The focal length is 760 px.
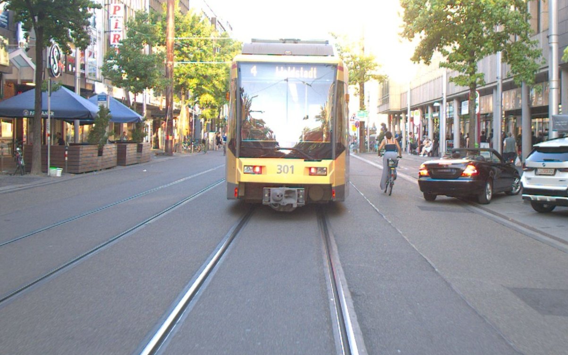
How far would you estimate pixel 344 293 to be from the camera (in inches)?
295

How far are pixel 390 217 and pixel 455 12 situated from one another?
13208 mm

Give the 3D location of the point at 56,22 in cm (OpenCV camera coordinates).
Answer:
(-862, -558, 2895)

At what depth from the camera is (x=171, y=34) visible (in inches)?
1973

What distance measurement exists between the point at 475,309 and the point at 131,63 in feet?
121

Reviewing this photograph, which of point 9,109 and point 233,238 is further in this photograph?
point 9,109

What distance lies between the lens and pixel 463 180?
1860cm

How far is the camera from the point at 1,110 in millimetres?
30143

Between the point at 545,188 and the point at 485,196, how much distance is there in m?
3.26

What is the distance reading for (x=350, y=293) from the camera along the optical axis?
296 inches

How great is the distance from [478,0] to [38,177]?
51.2ft

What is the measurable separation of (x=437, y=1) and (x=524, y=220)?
1028cm

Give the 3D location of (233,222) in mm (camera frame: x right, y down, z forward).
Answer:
(-886, 759, 13665)

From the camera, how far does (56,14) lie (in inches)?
1075

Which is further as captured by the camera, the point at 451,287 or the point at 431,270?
the point at 431,270

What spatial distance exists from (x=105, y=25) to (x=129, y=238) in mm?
42390

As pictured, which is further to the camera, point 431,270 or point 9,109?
point 9,109

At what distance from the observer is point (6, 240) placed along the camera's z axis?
37.2 ft

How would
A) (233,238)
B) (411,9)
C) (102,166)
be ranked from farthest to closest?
(102,166)
(411,9)
(233,238)

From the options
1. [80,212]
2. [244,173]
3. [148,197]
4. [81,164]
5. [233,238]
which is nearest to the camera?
[233,238]

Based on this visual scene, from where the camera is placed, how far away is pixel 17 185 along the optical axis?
2302cm

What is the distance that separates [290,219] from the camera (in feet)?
46.0

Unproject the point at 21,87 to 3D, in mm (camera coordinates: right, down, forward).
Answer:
(-12519, -4088, 36583)
